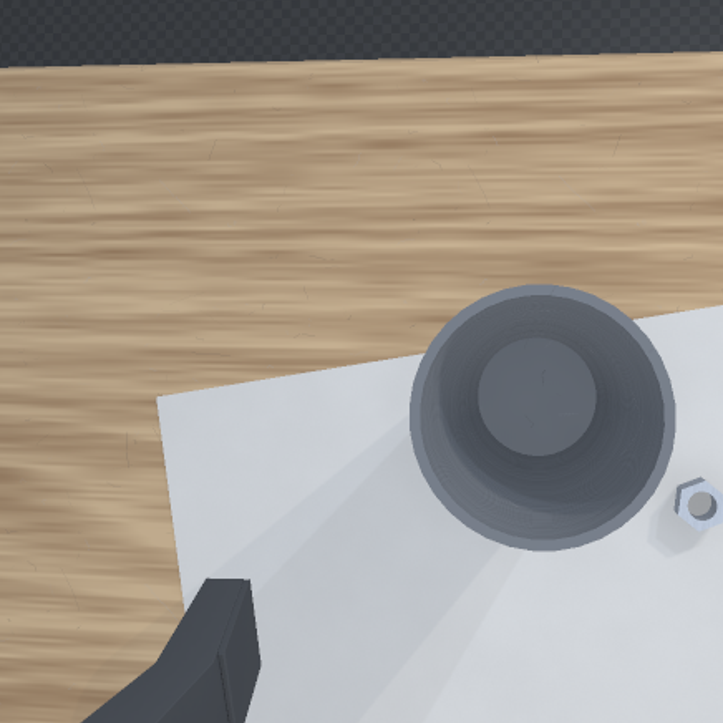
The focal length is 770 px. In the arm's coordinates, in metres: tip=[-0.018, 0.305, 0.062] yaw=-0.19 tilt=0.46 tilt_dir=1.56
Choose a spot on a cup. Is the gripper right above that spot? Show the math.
Cup: pixel (543, 417)
Spot straight below the gripper: (523, 471)
Gap right in the image ≈ 0.008 m
Gap up in the image ≈ 0.017 m
Image right, in the arm's axes = (cos(yaw), sin(yaw)) = (cos(-0.19), sin(-0.19)) = (0.982, -0.189)
Image up, in the arm's axes = (-sin(yaw), cos(yaw)) = (0.189, 0.982)
Move = gap right · image right + gap up · image up = 0.008 · (0.982, -0.189) + 0.017 · (0.189, 0.982) = (0.011, 0.015) m
Goal = tip + move = (-0.018, 0.305) + (0.011, 0.015) = (-0.007, 0.320) m
Length of the move = √(0.011² + 0.015²) = 0.019 m
Lined up (within 0.02 m)? 0.019 < 0.02, so yes
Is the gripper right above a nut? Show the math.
Nut: pixel (707, 518)
Spot straight below the gripper: (523, 471)
Gap right in the image ≈ 0.067 m
Gap up in the image ≈ -0.019 m
Image right, in the arm's axes = (cos(yaw), sin(yaw)) = (cos(-0.19), sin(-0.19)) = (0.982, -0.189)
Image up, in the arm's axes = (-sin(yaw), cos(yaw)) = (0.189, 0.982)
Move = gap right · image right + gap up · image up = 0.067 · (0.982, -0.189) + (-0.019) · (0.189, 0.982) = (0.062, -0.031) m
Goal = tip + move = (-0.018, 0.305) + (0.062, -0.031) = (0.044, 0.274) m
Length of the move = √(0.062² + (-0.031)²) = 0.069 m
Lined up (within 0.02 m)? 0.069 ≥ 0.02, so no
